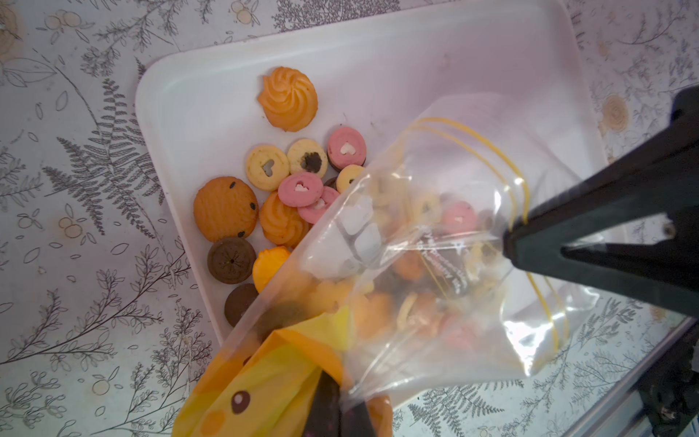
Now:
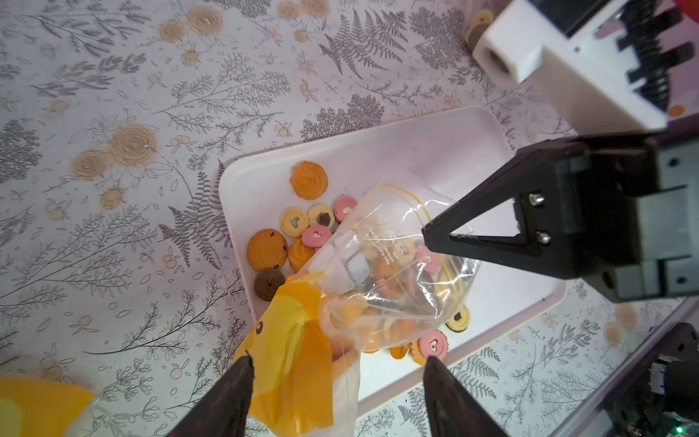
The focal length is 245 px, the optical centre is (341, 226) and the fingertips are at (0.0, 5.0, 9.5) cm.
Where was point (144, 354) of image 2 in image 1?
[47, 364]
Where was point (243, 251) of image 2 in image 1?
[186, 211]
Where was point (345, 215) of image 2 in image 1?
[344, 156]
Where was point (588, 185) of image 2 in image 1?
out of view
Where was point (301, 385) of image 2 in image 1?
out of view
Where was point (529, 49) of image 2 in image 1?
out of view
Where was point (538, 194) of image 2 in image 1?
out of view
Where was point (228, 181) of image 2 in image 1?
[154, 97]
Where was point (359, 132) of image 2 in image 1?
[365, 22]
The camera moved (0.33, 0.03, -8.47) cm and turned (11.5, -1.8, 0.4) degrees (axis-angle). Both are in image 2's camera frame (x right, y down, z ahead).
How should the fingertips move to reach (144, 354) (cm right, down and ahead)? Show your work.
Same point in image 1: (47, 364)
Lens distortion: small
Corrected for the turn = (47, 364) rotated by (-11.5, 1.8, -0.4) degrees = (25, 433)
Disparity in x = 25 − 144 = -119 px
Pixels from centre = 25 − 341 = -316 px
Depth = (focal length × move right − pixels from centre × move ahead) / disparity = (245 × 0.33 − (-316) × (-8.47)) / (-119) = (80.85 − 2676.52) / (-119) = -2595.67 / (-119) = 21.8 cm
Right of the camera ≈ -17.5 cm
Down from the camera ≈ 10.6 cm
From the fingertips = (right, down, depth) − fingertips = (-17.5, 10.6, 21.8) − (0.0, 5.0, 9.5) = (-17.5, 5.6, 12.3) cm
Between the fingers? no
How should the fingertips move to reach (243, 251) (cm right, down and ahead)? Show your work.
Same point in image 1: (186, 211)
Lens distortion: small
Corrected for the turn = (186, 211) rotated by (-11.5, 1.8, -0.4) degrees = (195, 261)
Disparity in x = 195 − 243 = -48 px
Pixels from centre = 195 − 341 = -146 px
Depth = (focal length × move right − pixels from centre × move ahead) / disparity = (245 × 0.33 − (-146) × (-8.47)) / (-48) = (80.85 − 1236.62) / (-48) = -1155.77 / (-48) = 24.1 cm
Right of the camera ≈ -9.7 cm
Down from the camera ≈ 2.3 cm
From the fingertips = (right, down, depth) − fingertips = (-9.7, 2.3, 24.1) − (0.0, 5.0, 9.5) = (-9.7, -2.7, 14.6) cm
Between the fingers? no
